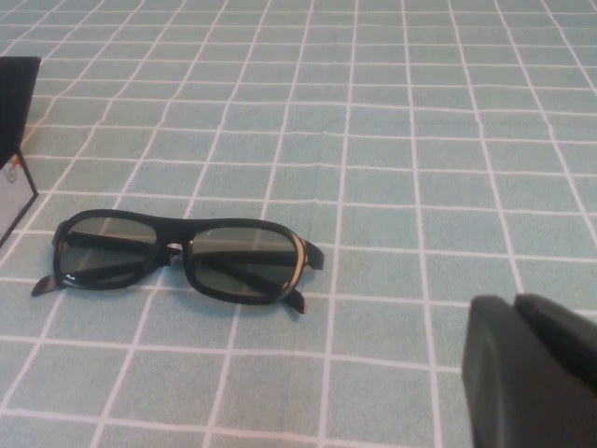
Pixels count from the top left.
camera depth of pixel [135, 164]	419 mm
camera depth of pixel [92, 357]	288 mm
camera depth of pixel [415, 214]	360 mm
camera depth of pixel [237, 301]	304 mm
